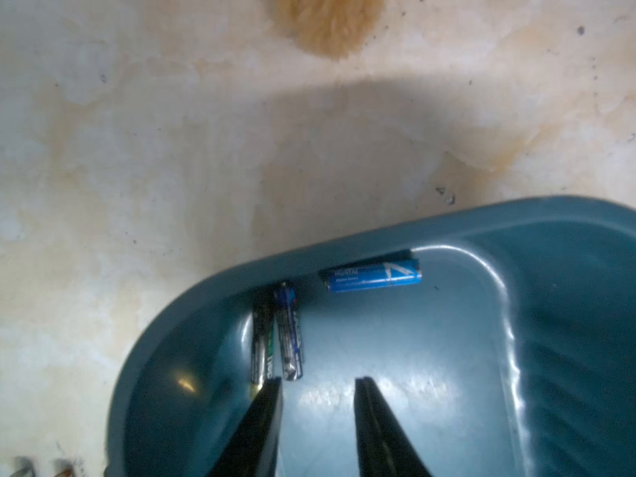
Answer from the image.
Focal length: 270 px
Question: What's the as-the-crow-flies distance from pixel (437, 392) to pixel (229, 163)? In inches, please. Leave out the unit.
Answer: 5.8

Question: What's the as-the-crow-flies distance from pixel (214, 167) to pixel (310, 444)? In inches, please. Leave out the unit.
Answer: 5.4

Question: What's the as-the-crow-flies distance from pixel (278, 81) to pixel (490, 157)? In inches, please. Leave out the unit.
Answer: 4.1

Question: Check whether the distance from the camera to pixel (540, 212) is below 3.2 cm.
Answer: no

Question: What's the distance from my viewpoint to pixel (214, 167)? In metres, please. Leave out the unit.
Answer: 0.129

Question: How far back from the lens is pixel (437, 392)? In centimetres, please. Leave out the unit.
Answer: 13.2

